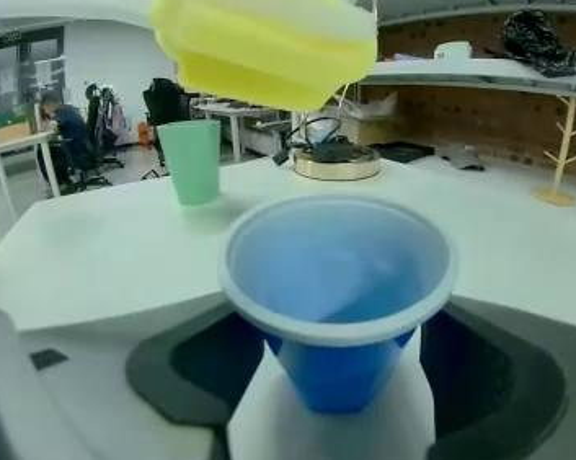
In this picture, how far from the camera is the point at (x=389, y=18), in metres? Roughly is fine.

approximately 1.16 metres

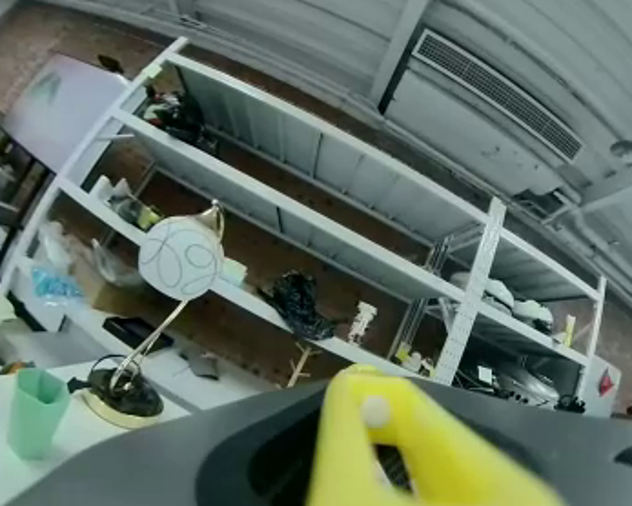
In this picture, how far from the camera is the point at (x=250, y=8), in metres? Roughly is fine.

approximately 1.87 metres

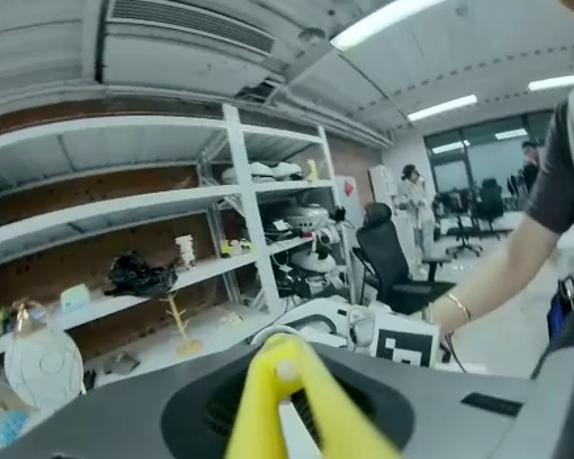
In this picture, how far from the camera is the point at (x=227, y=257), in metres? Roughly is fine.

approximately 1.24 metres

